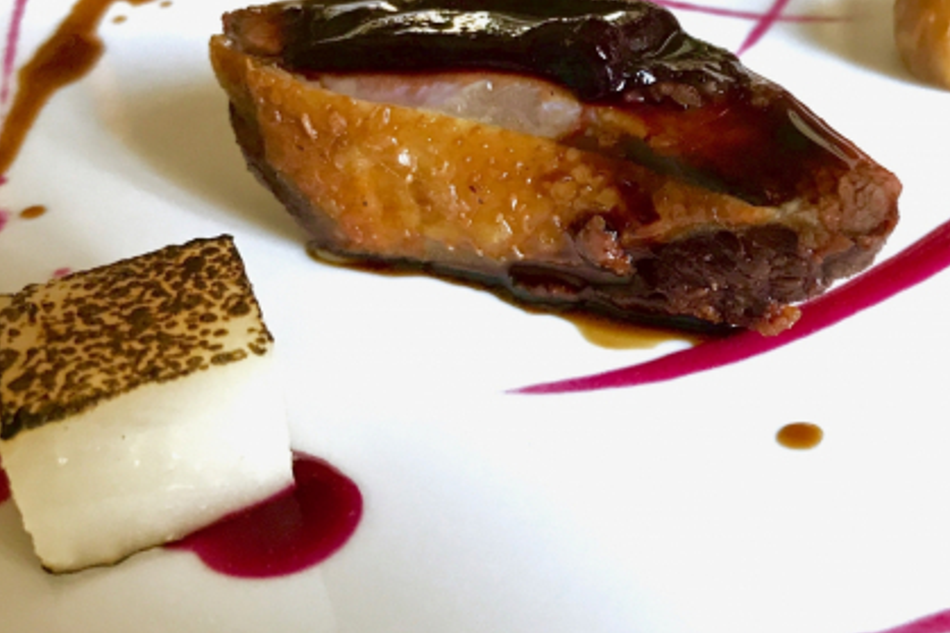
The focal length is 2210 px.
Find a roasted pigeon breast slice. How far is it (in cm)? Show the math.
Location: (552, 148)
Endpoints: (218, 73), (885, 230)
Span in pixels = √((885 - 218)² + (230 - 73)²) = 685 px
Real span ≈ 7.0 cm
Distance from the camera = focal length · real span / span in pixels = 2210 · 7.0 / 685 = 22.6 cm
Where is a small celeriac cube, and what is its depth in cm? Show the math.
Location: (137, 402)
Endpoints: (44, 566), (230, 239)
Span in pixels = √((230 - 44)² + (566 - 239)²) = 376 px
Real span ≈ 3.4 cm
Distance from the camera = focal length · real span / span in pixels = 2210 · 3.4 / 376 = 20.0 cm
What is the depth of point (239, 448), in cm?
20.3
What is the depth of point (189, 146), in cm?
25.3
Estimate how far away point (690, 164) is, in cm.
22.0
